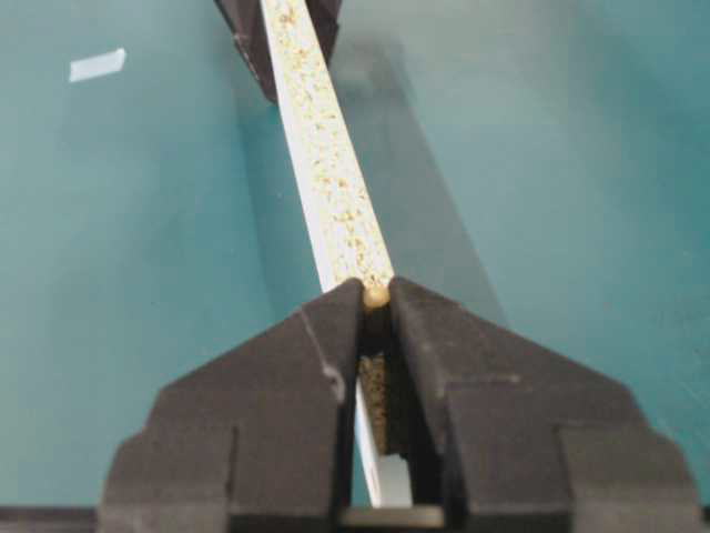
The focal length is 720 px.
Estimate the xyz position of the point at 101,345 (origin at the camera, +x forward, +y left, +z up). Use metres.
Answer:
(0.225, 0.078, -0.022)

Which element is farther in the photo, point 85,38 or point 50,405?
point 85,38

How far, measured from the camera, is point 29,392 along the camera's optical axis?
218mm

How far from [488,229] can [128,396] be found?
0.405 feet

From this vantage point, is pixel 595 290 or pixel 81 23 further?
pixel 81 23

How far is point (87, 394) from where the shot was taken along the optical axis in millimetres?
215

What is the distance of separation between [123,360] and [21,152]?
0.115 meters

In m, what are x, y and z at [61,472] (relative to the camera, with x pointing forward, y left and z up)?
(0.202, 0.081, -0.055)

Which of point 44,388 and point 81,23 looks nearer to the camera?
point 44,388

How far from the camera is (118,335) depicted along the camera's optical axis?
226 millimetres

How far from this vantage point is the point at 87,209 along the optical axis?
26.1cm

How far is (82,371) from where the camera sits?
0.722 feet

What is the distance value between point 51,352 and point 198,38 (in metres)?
0.158

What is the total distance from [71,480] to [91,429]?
0.015 metres

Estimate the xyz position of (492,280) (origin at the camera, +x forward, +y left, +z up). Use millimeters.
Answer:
(222, -44, -1)

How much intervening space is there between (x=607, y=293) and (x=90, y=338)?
159mm

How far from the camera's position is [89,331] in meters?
0.229

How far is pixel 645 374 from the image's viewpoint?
0.647 ft

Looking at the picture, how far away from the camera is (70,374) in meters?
0.220

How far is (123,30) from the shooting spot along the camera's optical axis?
327 millimetres

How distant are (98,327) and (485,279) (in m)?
0.123
